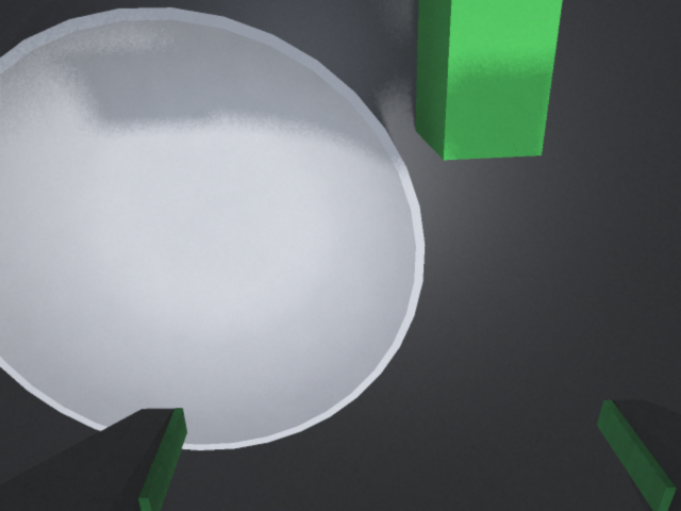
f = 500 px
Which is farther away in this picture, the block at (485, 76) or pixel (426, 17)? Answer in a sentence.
I think pixel (426, 17).
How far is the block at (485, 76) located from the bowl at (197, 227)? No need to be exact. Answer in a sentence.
That's roughly 5 inches.
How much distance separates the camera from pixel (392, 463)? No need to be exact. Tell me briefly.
11 inches, roughly.
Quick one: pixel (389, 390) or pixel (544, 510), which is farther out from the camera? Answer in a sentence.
I think pixel (544, 510).
